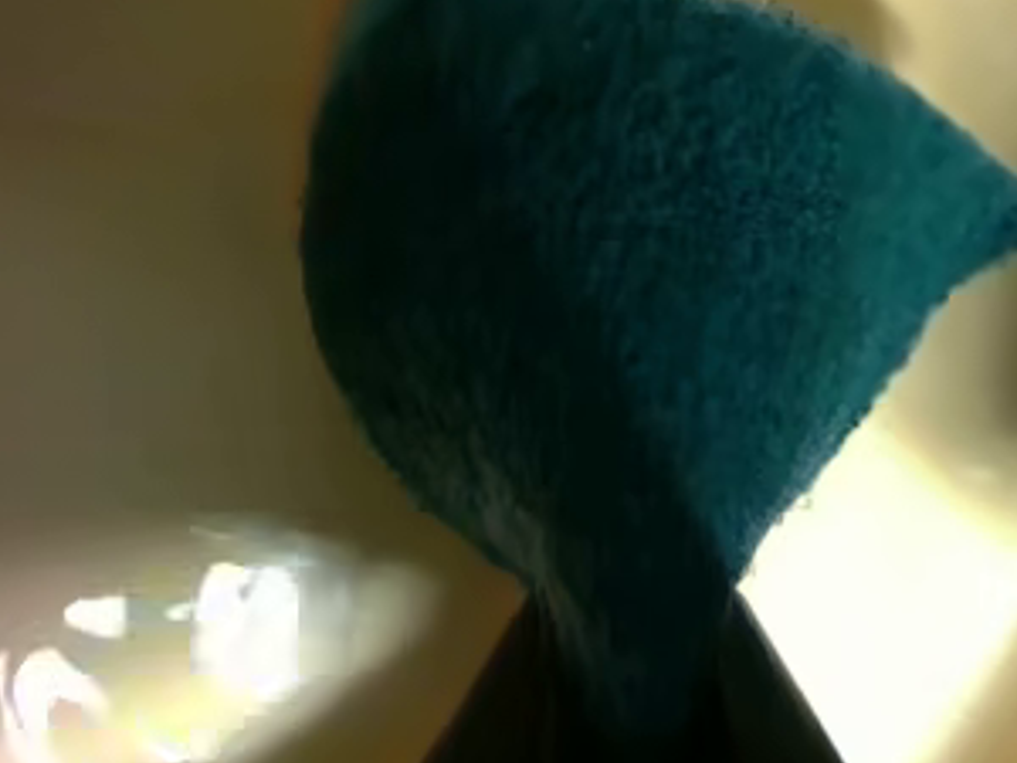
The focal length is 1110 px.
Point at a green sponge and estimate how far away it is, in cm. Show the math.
Position in the image: (649, 222)
Opposite edges: (327, 90), (822, 459)
Apparent span = √((822 − 327)² + (459 − 90)²) = 617 px
Real span ≈ 4.9 cm
Distance from the camera = focal length × real span / apparent span = 1110 × 4.9 / 617 = 8.8 cm
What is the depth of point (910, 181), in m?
0.089
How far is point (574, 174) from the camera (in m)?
0.080
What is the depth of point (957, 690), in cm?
14.9
